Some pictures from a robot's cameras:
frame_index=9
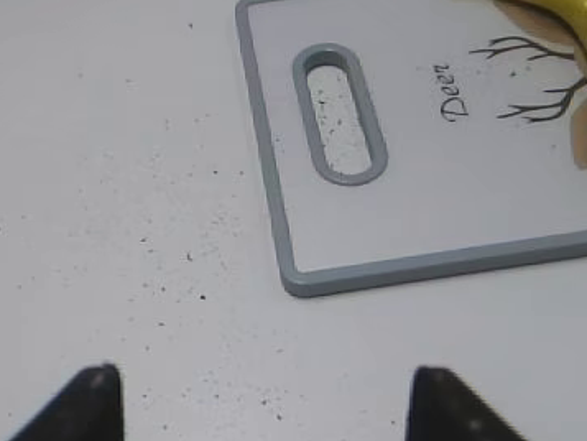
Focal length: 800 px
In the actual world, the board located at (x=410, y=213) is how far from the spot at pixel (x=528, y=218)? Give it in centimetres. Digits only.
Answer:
5.9
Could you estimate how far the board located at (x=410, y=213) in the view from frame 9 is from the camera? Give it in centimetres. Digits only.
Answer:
42.5
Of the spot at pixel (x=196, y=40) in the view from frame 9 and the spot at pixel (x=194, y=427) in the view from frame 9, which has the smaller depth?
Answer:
spot at pixel (x=194, y=427) in the view from frame 9
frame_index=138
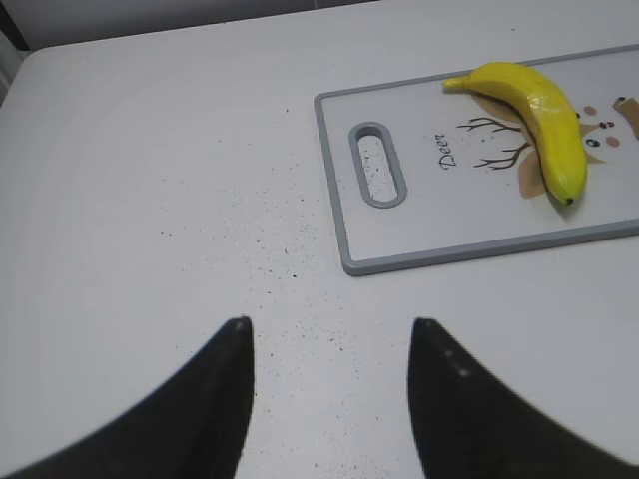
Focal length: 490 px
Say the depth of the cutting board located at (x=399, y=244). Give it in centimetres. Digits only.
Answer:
40.9
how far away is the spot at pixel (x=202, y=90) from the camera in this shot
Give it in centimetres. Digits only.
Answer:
56.6
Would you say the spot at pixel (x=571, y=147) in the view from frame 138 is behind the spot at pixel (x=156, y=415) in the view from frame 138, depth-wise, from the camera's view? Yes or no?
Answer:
Yes
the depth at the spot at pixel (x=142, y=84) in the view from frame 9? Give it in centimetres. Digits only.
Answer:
49.6
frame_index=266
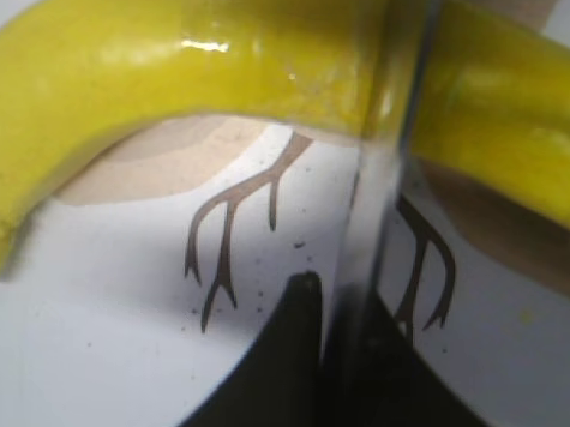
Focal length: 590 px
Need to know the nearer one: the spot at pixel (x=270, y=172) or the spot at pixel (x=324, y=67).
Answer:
spot at pixel (x=324, y=67)
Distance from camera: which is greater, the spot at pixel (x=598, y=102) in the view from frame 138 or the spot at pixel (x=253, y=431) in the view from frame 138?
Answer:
spot at pixel (x=598, y=102) in the view from frame 138
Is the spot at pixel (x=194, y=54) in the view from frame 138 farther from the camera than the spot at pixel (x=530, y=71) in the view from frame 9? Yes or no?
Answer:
Yes
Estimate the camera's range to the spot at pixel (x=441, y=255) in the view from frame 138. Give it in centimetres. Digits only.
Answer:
39.5
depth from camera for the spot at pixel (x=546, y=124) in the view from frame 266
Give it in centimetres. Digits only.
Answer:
10.7
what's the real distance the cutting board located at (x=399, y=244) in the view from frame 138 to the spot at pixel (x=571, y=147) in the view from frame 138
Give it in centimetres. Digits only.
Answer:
17.0
